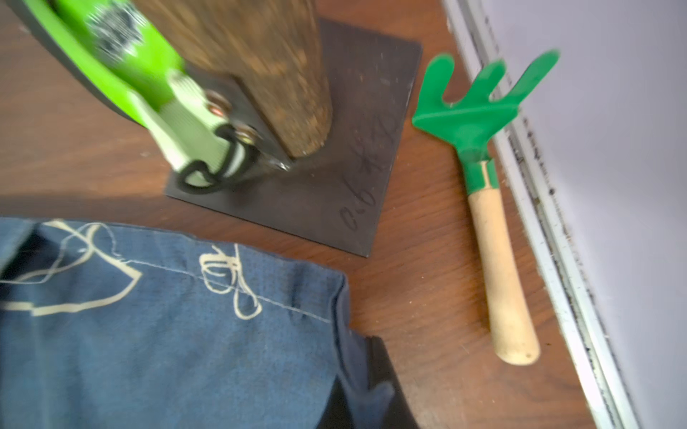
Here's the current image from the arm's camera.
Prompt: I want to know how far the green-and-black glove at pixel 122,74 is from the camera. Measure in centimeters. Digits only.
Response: 15.4

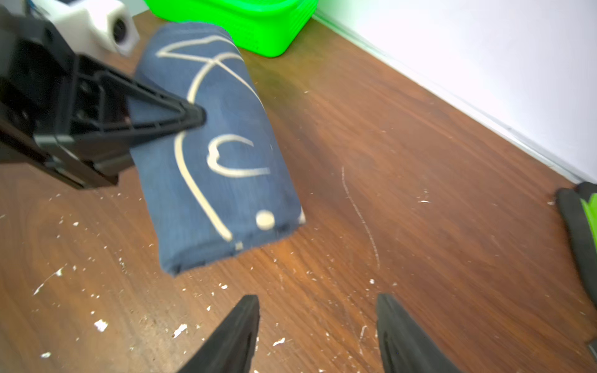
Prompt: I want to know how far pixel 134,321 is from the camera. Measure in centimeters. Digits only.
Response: 23.4

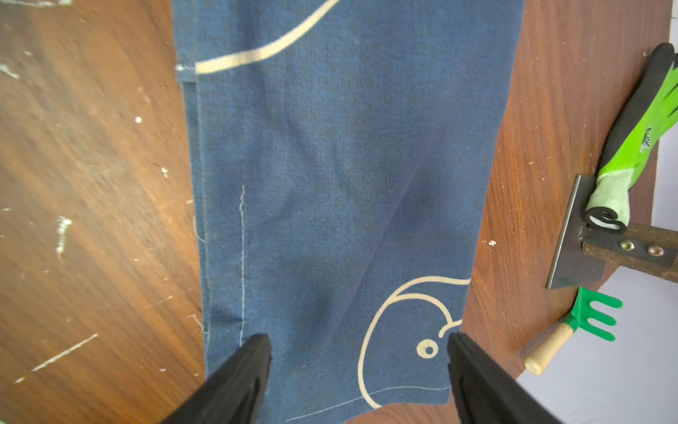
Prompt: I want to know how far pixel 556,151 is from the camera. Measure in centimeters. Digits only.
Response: 27.2

